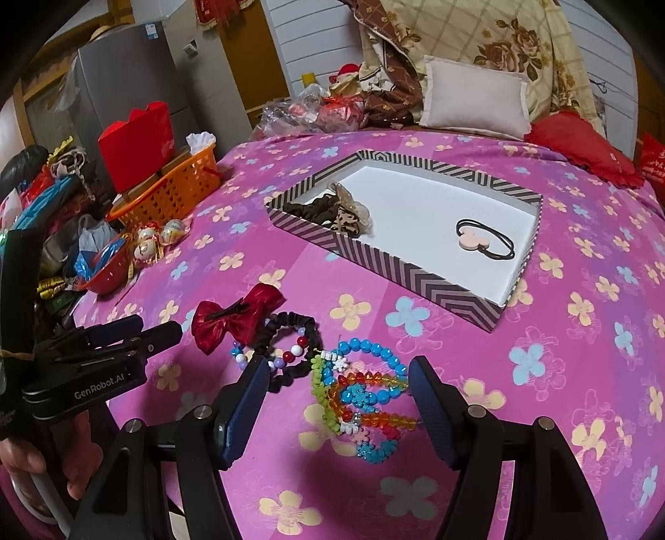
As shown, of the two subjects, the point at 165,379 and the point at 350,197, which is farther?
the point at 350,197

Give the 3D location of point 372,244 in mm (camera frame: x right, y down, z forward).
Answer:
(43, -59, 291)

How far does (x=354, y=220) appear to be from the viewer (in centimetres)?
28.3

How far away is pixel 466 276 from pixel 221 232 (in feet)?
1.25

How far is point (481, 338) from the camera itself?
0.611ft

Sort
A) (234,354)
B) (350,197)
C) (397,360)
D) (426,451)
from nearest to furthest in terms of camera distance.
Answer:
(426,451)
(397,360)
(234,354)
(350,197)

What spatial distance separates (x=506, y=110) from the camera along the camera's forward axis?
54.4 centimetres

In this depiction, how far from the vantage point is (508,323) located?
0.19 metres

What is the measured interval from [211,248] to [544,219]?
510 millimetres

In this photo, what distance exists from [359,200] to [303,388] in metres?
0.28

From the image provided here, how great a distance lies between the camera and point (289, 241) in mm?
334

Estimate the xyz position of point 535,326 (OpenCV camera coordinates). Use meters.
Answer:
(0.180, 0.028, 0.177)

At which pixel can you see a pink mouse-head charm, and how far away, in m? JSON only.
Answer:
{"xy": [482, 239], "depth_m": 0.249}

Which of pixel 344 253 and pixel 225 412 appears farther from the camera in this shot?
pixel 344 253

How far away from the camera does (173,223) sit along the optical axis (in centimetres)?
41.1

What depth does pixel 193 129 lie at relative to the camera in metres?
1.06

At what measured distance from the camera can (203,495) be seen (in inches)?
1.65

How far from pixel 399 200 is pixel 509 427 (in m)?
0.33
